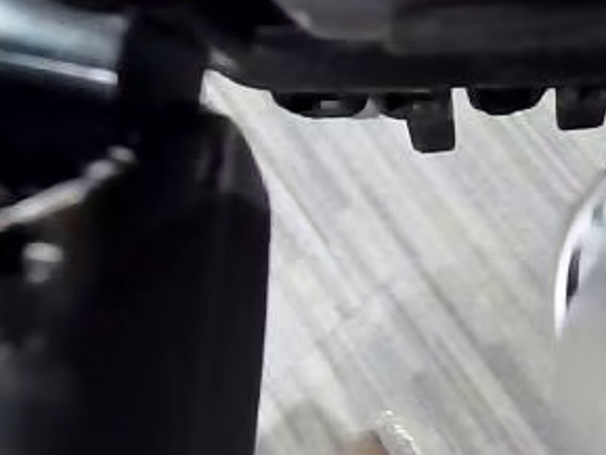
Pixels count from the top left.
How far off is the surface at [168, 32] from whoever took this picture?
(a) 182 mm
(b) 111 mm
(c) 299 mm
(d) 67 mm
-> (d) 67 mm
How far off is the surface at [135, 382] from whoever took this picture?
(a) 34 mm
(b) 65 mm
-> (b) 65 mm
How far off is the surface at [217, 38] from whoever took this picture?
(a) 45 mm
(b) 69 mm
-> (b) 69 mm
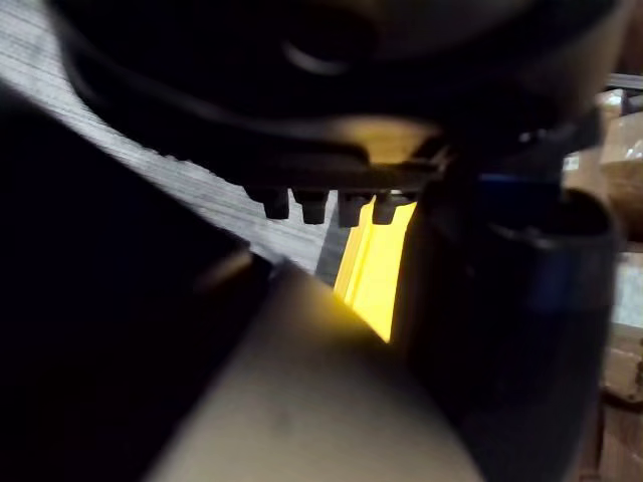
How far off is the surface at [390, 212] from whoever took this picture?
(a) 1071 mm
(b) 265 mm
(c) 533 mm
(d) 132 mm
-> (d) 132 mm
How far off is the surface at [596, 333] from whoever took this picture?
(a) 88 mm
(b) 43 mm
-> (b) 43 mm
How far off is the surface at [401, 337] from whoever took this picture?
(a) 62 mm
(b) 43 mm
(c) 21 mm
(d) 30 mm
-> (a) 62 mm
